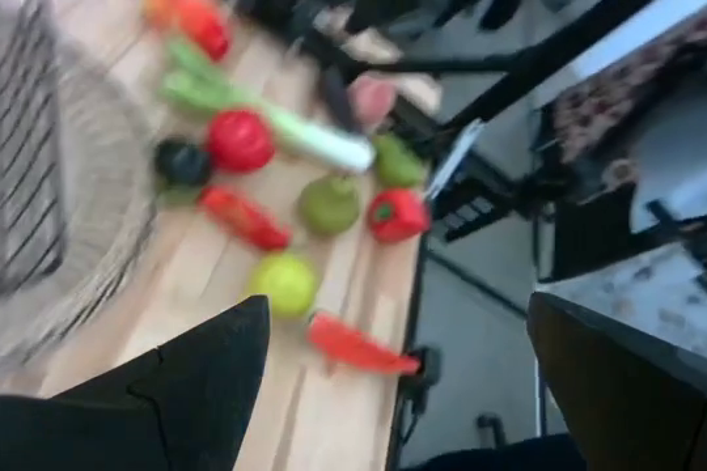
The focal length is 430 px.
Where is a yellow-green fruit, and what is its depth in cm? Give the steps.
Location: (284, 279)
Edge pixels: (259, 264), (311, 304)
Span in pixels = sqrt((311 - 259)^2 + (304 - 264)^2) = 66 px
Actual span: about 7.0 cm
Distance = focal length * actual span / span in pixels = 430 * 7.0 / 66 = 45.6 cm
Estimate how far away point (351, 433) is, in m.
0.50
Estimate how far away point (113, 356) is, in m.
0.38
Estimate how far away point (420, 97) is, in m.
0.86
